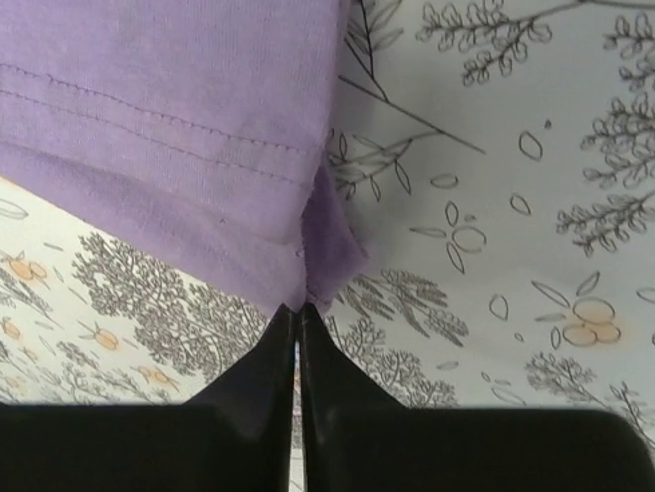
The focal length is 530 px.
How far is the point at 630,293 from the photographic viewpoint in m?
0.129

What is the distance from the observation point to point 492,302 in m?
0.145

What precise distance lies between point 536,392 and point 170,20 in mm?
145

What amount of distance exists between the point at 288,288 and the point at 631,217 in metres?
0.087

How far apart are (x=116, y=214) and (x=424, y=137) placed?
0.333 feet

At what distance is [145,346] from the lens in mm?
225

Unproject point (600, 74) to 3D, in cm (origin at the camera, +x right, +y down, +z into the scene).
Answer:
(5.2, -3.2, 10.1)

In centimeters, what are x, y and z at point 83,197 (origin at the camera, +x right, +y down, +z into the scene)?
(-7.9, -1.6, 16.5)

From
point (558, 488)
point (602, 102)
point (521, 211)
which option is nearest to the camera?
point (558, 488)

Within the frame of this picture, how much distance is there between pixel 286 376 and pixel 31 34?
0.368ft

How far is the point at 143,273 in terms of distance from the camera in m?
0.190

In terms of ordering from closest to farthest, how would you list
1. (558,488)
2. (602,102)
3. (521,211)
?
(558,488) < (602,102) < (521,211)

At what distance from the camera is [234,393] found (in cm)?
8.3

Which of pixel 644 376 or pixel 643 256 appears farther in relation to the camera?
pixel 644 376

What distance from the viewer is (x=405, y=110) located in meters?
0.118

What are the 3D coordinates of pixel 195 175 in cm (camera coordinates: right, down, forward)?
(-3.6, -1.9, 14.1)

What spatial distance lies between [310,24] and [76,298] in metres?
0.166

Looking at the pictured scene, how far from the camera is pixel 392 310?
0.526 feet

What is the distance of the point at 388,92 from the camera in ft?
0.383

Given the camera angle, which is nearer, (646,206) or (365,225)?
(646,206)

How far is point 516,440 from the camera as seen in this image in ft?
0.108

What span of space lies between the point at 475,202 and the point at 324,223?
0.039 meters

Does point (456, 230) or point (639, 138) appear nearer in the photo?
point (639, 138)
